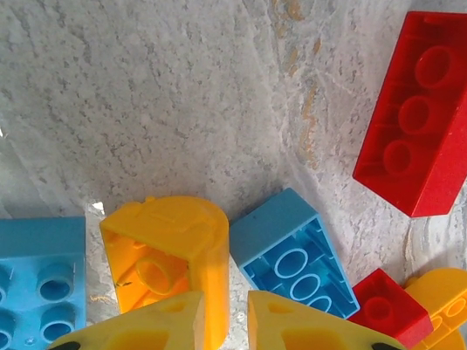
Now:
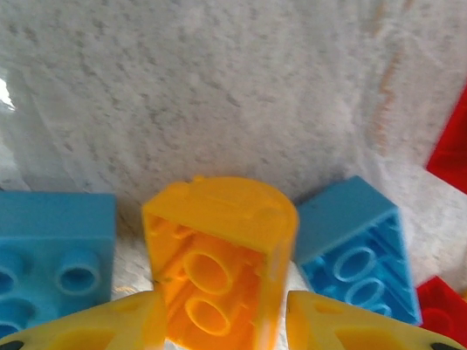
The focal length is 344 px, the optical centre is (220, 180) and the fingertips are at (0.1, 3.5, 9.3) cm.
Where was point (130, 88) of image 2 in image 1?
[92, 130]
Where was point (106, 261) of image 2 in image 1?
[79, 273]
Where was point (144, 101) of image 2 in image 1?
[104, 139]
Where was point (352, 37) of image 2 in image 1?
[274, 77]
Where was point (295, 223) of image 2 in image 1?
[226, 233]
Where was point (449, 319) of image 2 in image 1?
[390, 306]
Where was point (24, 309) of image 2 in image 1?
[11, 318]
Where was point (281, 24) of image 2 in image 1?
[213, 71]
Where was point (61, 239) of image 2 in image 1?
[40, 257]
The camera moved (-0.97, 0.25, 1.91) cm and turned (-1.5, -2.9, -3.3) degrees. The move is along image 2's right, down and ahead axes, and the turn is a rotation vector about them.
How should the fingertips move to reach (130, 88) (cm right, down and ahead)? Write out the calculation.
In image 1: (92, 130)
Lens distortion: small
Without the rotation = (92, 130) rotated by (1.5, 2.9, 3.3) degrees = (114, 115)
Disparity in y = 115 - 88 = 27 px
Pixels from centre = 115 - 180 = -65 px
Depth = (focal length * move down - pixels from centre * move ahead) / disparity = (344 * 0.25 - (-65) * 1.91) / 27 = (86 - (-124.15)) / 27 = 210.15 / 27 = 7.8 cm
Right of the camera = (x - centre x) * depth / focal length = (130 - 220) * 7.8 / 344 = -2.0 cm
Down from the camera = (y - centre y) * depth / focal length = (88 - 180) * 7.8 / 344 = -2.1 cm
Offset = (right, down, depth) - fingertips = (-2.0, -2.1, 7.8) - (0.1, 3.5, 9.3) = (-2.1, -5.6, -1.5) cm
If I closed now, would that point be between the fingertips? no
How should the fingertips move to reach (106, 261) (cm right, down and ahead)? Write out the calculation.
In image 1: (79, 273)
Lens distortion: small
Without the rotation = (79, 273) rotated by (1.5, 2.9, 3.3) degrees = (95, 254)
Disparity in x = 95 - 106 = -11 px
Pixels from centre = 95 - 220 = -125 px
Depth = (focal length * move right - pixels from centre * move ahead) / disparity = (344 * (-0.97) - (-125) * 1.91) / (-11) = (-333.68 - (-238.75)) / (-11) = -94.93 / (-11) = 8.6 cm
Right of the camera = (x - centre x) * depth / focal length = (106 - 220) * 8.6 / 344 = -2.9 cm
Down from the camera = (y - centre y) * depth / focal length = (261 - 180) * 8.6 / 344 = 2.0 cm
Offset = (right, down, depth) - fingertips = (-2.9, 2.0, 8.6) - (0.1, 3.5, 9.3) = (-3.0, -1.5, -0.7) cm
If I closed now, would that point be between the fingertips? maybe
